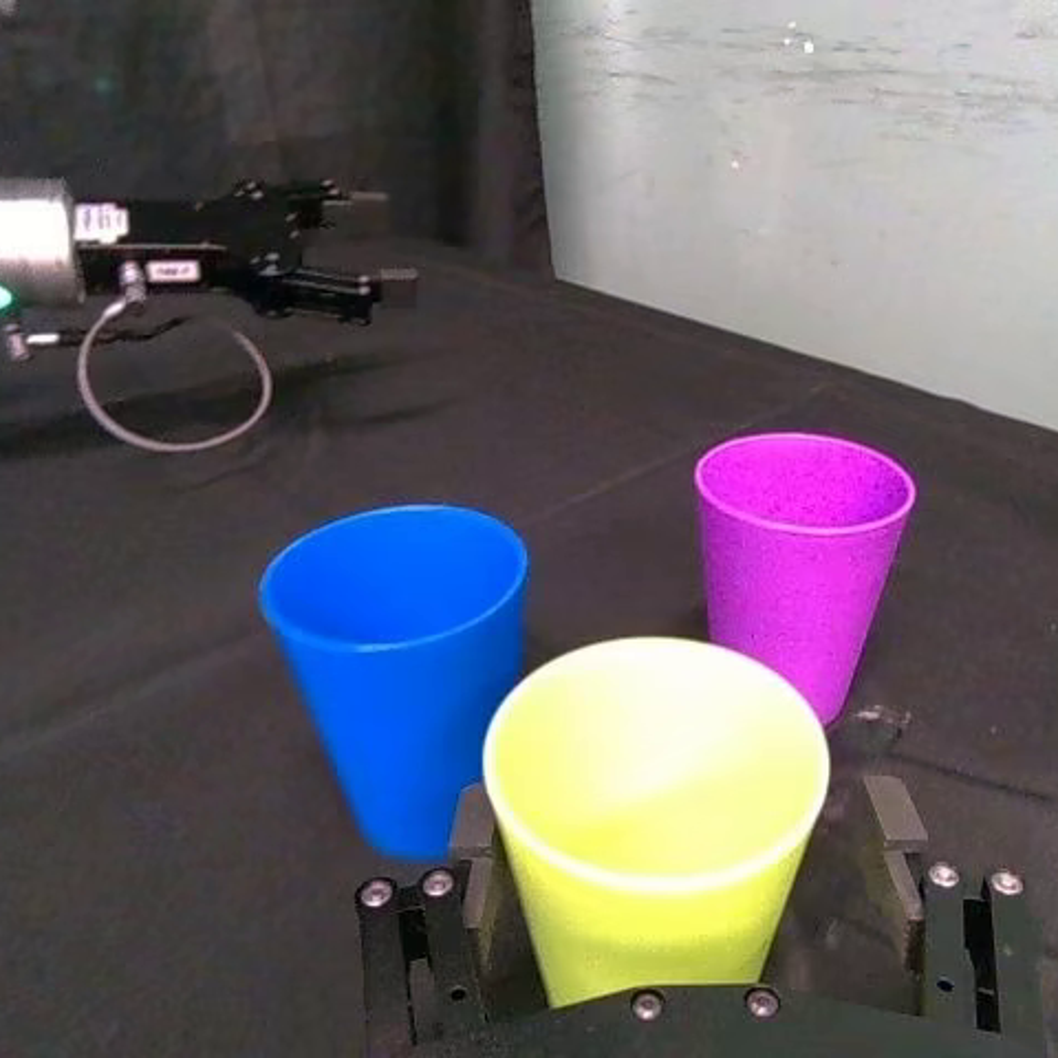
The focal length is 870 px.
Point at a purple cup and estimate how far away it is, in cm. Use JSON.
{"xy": [801, 563], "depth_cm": 23.4}
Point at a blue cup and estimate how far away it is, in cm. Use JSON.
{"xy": [395, 660], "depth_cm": 18.5}
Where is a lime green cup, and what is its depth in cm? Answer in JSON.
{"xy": [653, 821], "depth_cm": 19.3}
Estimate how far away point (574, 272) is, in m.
1.178
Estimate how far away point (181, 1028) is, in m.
0.196
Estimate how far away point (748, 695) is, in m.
0.175
